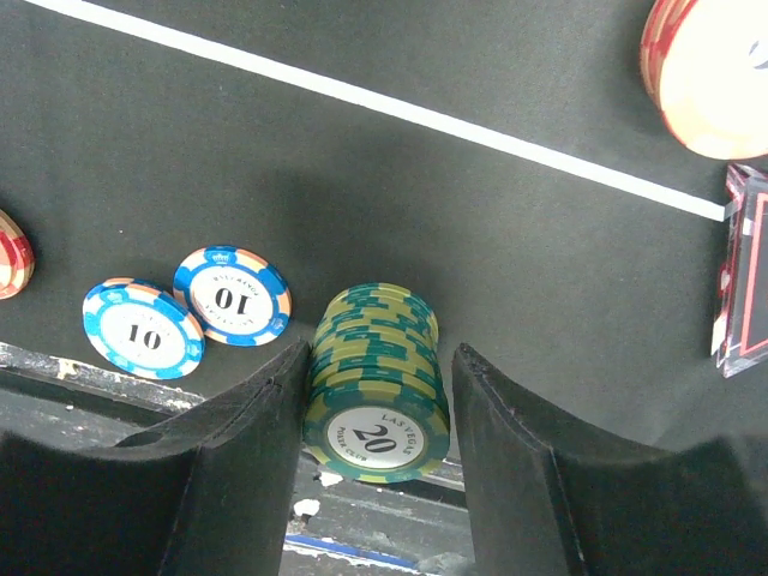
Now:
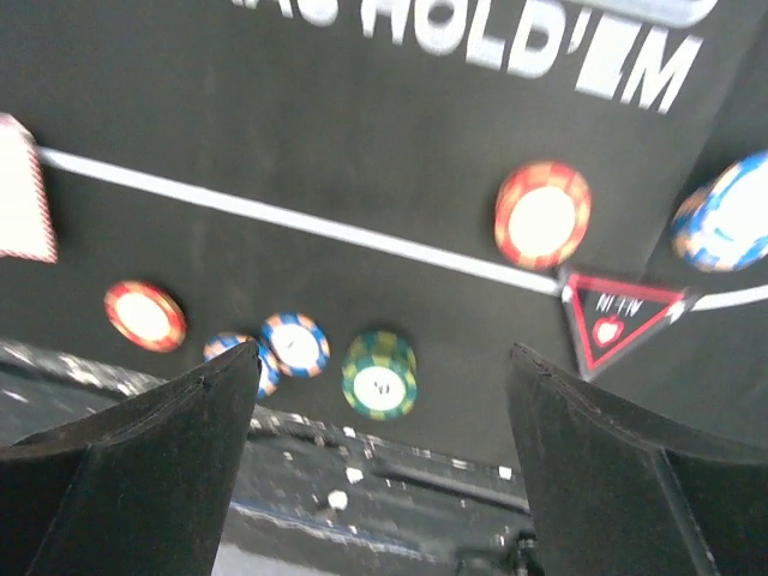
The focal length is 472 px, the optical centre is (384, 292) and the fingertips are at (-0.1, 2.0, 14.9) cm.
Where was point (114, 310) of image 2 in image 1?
out of view
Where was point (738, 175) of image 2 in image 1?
out of view
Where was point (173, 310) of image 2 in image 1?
[11, 236]
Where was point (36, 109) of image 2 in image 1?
out of view
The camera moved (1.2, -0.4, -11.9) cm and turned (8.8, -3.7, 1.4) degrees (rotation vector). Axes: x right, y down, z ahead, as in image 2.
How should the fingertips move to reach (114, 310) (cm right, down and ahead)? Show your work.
Match in image 1: out of view, so can't triangulate
Estimated depth ≈ 26.5 cm
Right of the camera = (x - centre x) * depth / focal length = (114 - 384) * 26.5 / 472 = -15.2 cm
Down from the camera = (y - centre y) * depth / focal length = (310 - 292) * 26.5 / 472 = 1.0 cm
From the fingertips = (right, down, depth) - fingertips = (-15.2, 1.0, 26.5) - (-0.1, 2.0, 14.9) = (-15.1, -1.0, 11.6) cm
Would the fingertips close on that exact spot? no
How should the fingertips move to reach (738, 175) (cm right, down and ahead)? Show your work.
Match in image 1: out of view, so can't triangulate
Estimated depth ≈ 19.0 cm
Right of the camera ≈ 14.5 cm
Down from the camera ≈ -4.8 cm
From the fingertips = (right, down, depth) - fingertips = (14.5, -4.8, 19.0) - (-0.1, 2.0, 14.9) = (14.6, -6.8, 4.1) cm
Would the fingertips close on that exact spot? no
